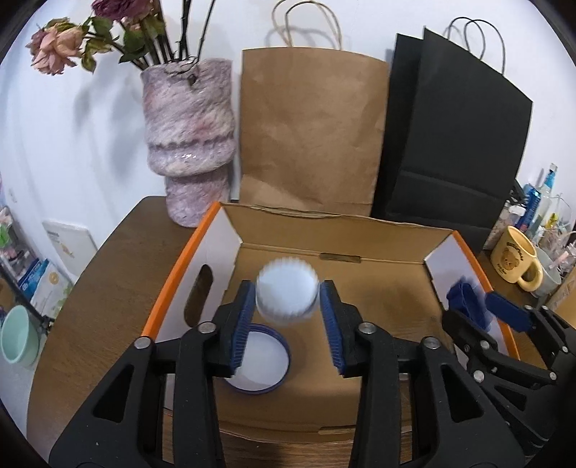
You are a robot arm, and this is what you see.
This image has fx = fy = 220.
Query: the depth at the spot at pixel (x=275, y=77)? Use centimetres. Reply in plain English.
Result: Around 24.2 centimeters.
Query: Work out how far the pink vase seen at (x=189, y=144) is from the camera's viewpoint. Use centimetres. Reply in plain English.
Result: 23.0 centimeters or so.
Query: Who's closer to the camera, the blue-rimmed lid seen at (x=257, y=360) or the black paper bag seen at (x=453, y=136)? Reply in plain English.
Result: The blue-rimmed lid is closer.
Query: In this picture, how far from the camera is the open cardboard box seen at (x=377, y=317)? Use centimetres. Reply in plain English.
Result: I'd estimate 22.0 centimeters.
